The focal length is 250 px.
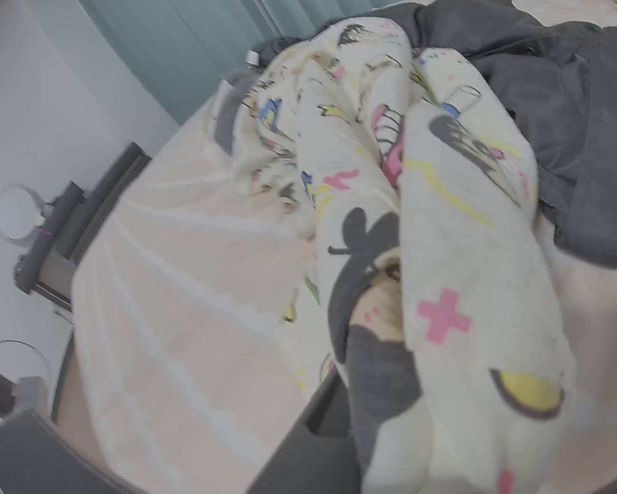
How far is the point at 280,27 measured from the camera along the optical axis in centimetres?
113.5

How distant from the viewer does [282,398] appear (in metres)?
0.140

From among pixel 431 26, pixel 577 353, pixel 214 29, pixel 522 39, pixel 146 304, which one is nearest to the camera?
pixel 577 353

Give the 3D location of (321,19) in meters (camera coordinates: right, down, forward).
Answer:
(0.006, -1.230, 1.027)

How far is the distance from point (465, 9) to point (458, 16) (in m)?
0.011

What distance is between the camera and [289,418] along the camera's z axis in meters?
0.131

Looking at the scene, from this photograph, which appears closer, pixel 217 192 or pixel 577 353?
pixel 577 353

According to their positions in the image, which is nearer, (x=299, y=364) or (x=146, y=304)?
(x=299, y=364)

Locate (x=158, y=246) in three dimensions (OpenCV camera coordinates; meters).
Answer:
(-0.243, 0.004, 0.383)

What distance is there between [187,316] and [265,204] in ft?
0.443

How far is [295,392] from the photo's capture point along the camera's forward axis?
0.137 meters

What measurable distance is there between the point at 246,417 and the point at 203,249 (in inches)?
7.38

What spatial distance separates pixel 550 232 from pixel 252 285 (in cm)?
20.6

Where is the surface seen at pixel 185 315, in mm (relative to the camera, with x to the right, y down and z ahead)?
(-124, 69, 242)

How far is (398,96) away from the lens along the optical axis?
12.2 centimetres

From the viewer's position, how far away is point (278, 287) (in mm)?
186

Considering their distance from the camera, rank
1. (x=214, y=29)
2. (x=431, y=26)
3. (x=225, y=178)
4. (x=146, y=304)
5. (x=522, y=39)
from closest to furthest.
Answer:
(x=522, y=39)
(x=431, y=26)
(x=146, y=304)
(x=225, y=178)
(x=214, y=29)

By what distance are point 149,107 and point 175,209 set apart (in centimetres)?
247.3

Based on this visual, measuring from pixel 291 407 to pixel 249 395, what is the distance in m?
0.035

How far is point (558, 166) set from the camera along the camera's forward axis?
8.1 cm

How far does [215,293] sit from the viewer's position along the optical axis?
228 mm

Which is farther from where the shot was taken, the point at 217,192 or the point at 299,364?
the point at 217,192

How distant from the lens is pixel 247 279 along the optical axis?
210 millimetres
